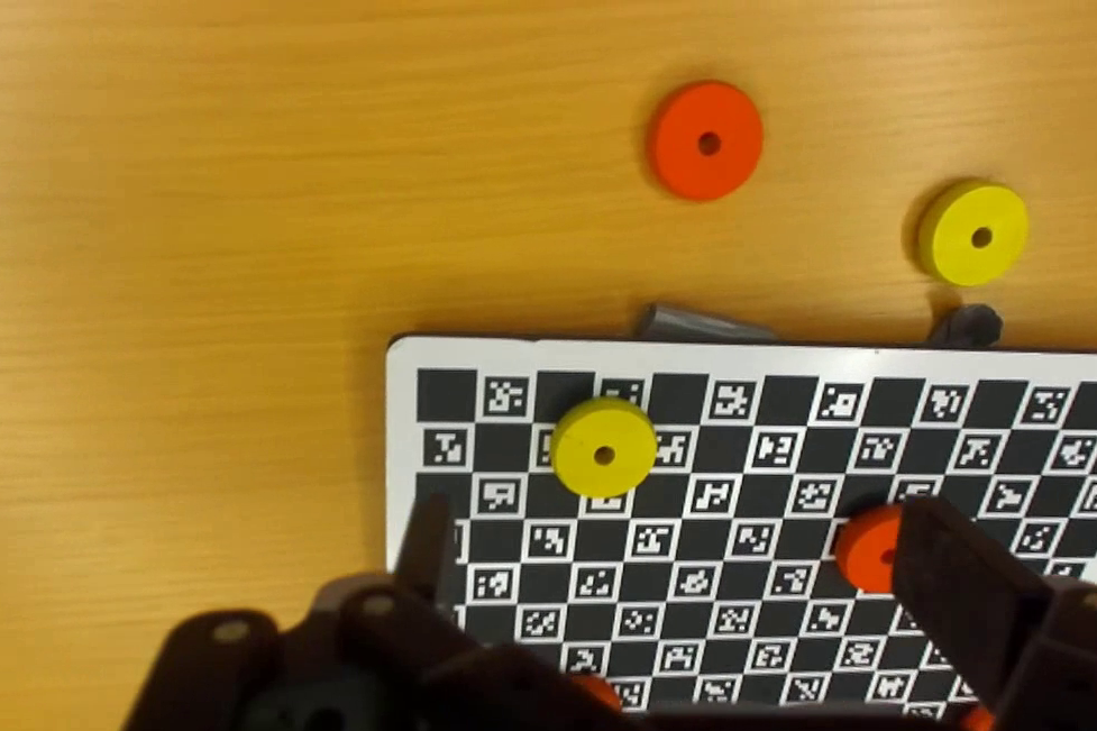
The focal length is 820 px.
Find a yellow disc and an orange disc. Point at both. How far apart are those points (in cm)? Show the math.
Yellow disc: pixel (602, 441), depth ≈ 28.1 cm
Orange disc: pixel (706, 130), depth ≈ 26.2 cm
Difference in the image plane ≈ 10.5 cm
Depth difference = 28.1 - 26.2 = 1.9 cm
Straight-line distance = √(difference in the image plane² + depth difference²) = √(10.5² + 1.9²) = 10.7 cm
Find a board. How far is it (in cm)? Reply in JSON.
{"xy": [672, 587], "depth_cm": 32.6}
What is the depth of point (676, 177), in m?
0.267
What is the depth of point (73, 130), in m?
0.250
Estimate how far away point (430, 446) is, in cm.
28.6
